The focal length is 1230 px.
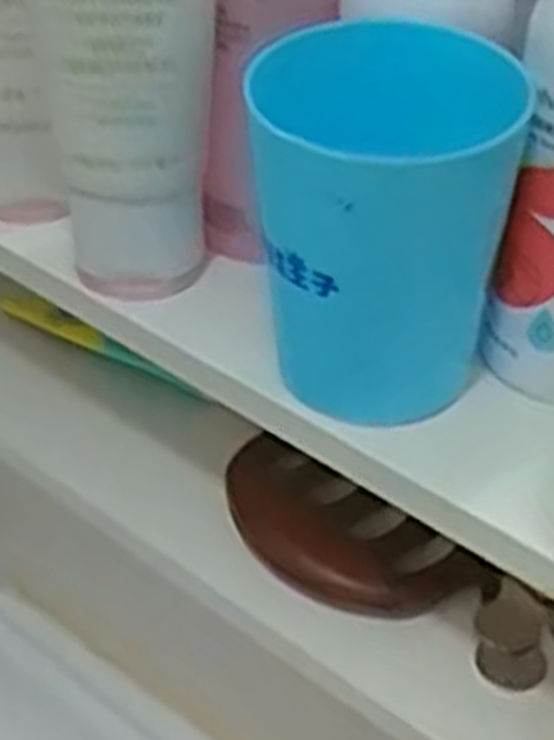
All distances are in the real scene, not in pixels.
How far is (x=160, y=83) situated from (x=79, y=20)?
0.082 feet

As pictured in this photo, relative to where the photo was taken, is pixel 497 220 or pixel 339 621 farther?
pixel 339 621

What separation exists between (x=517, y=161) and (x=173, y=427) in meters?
0.191

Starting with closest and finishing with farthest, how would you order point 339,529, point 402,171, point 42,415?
1. point 402,171
2. point 339,529
3. point 42,415

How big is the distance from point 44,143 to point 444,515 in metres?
0.164

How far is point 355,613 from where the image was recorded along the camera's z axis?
368 mm

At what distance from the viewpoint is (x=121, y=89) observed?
307 millimetres

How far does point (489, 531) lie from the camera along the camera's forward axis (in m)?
0.280

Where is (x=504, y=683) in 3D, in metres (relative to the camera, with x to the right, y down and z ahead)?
(0.064, 0.088, 0.347)

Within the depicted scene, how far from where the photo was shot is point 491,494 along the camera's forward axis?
0.291 m

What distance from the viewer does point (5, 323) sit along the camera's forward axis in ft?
1.619

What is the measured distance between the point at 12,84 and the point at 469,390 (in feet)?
0.517

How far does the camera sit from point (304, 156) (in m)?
0.250

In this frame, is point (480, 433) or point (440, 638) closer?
point (480, 433)

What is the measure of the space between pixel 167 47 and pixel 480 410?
12.1cm

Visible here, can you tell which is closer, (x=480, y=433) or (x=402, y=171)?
(x=402, y=171)

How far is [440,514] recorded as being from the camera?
0.287m

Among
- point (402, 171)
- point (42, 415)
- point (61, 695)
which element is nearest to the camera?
point (402, 171)

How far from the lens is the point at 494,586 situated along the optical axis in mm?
380

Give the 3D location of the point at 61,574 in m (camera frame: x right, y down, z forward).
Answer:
(-0.133, 0.126, 0.766)

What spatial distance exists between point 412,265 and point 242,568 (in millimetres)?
135

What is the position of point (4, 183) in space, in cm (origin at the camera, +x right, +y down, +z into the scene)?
(-8.4, -5.8, 38.0)

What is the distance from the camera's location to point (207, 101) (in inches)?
12.79
